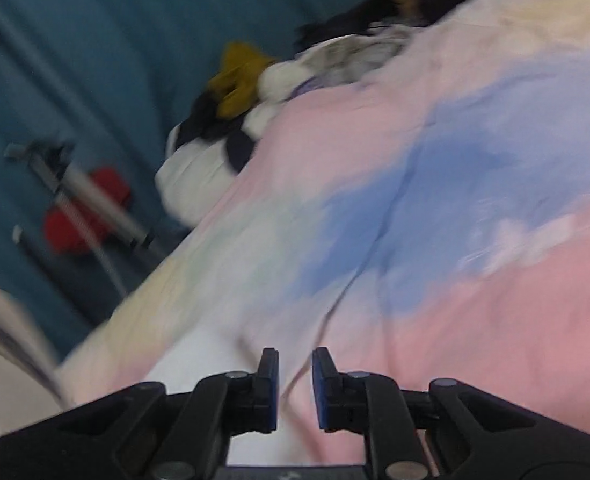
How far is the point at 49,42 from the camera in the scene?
1.254 meters

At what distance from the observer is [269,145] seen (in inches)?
24.53

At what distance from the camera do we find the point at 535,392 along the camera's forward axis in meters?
0.186

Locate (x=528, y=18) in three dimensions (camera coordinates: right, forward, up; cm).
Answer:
(34.8, 45.5, 33.9)

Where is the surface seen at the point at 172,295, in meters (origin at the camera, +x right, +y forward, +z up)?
(-0.190, 0.595, -0.084)

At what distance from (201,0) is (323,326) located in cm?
153.2

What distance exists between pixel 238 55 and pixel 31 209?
110.4 cm

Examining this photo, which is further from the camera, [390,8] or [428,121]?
[390,8]

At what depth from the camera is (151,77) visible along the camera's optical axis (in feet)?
4.731

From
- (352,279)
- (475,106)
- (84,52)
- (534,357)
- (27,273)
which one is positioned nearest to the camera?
(534,357)

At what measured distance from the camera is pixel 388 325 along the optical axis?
0.945 feet

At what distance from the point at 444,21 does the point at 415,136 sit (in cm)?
33.3

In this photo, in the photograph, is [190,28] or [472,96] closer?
[472,96]

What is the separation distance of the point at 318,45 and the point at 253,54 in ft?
0.868

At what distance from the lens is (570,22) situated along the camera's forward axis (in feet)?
1.244

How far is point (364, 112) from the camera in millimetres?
523

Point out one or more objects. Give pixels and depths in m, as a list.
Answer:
- duvet (553, 305): 0.211 m
- bed (526, 251): 0.249 m

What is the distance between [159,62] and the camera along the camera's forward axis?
143.0cm
